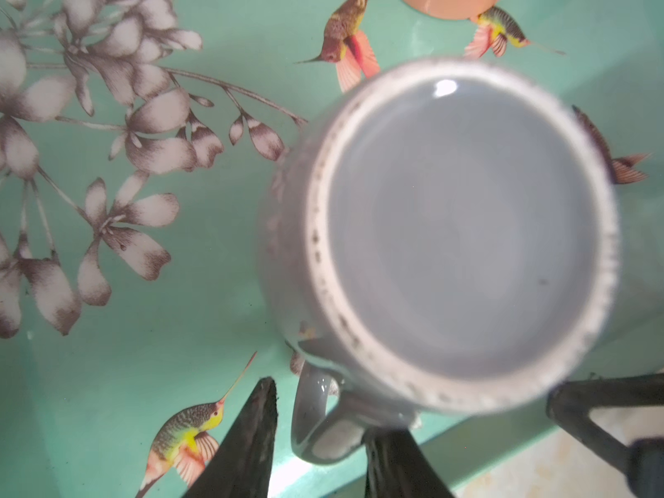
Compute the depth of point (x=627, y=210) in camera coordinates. The camera sees point (x=627, y=210) at a depth of 7 in.
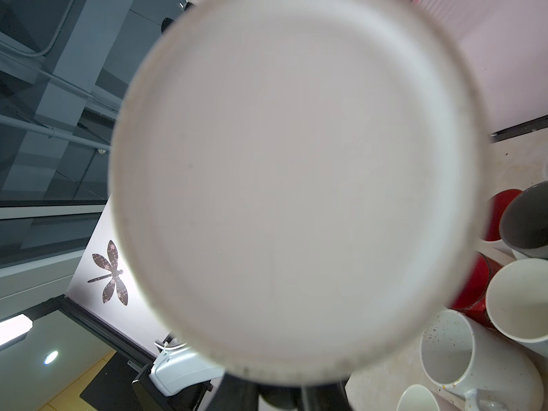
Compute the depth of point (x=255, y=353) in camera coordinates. The camera sees point (x=255, y=353) at a depth of 3 in.
